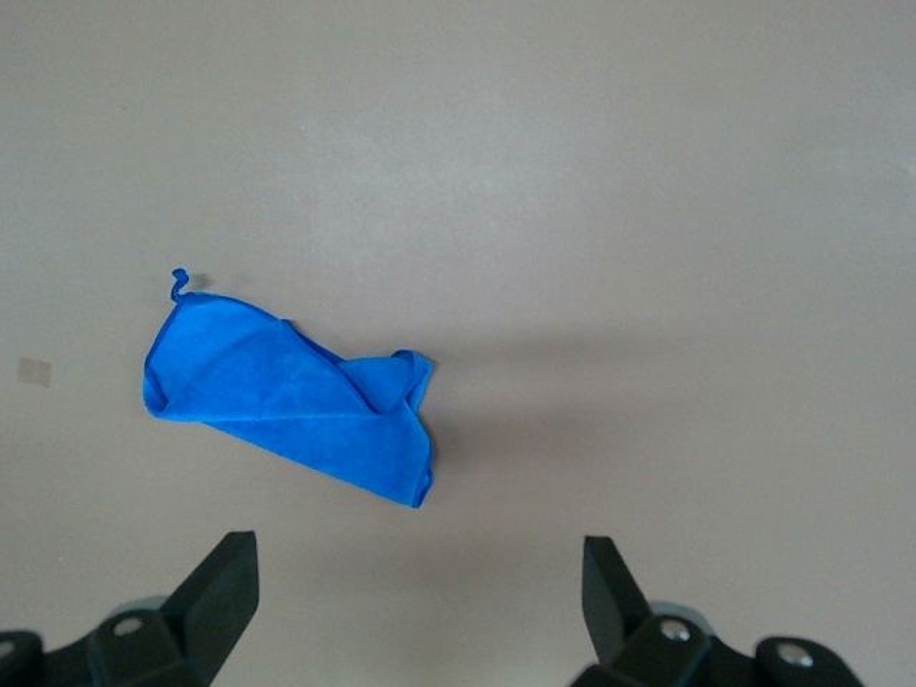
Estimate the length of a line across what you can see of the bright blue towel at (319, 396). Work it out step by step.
Actual size ≈ 26.9 cm
Edge pixels: (156, 338), (426, 434)
Size in pixels = √((426 - 156)² + (434 - 338)²) = 287 px
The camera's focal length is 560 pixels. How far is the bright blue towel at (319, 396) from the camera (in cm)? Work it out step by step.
Distance = focal length × actual size / size in pixels = 560 × 26.9 / 287 = 52.5 cm
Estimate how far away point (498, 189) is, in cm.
50.2
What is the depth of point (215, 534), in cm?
55.4
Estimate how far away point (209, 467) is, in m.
0.543
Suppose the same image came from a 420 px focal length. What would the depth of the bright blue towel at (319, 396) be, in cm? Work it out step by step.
Distance = focal length × actual size / size in pixels = 420 × 26.9 / 287 = 39.4 cm
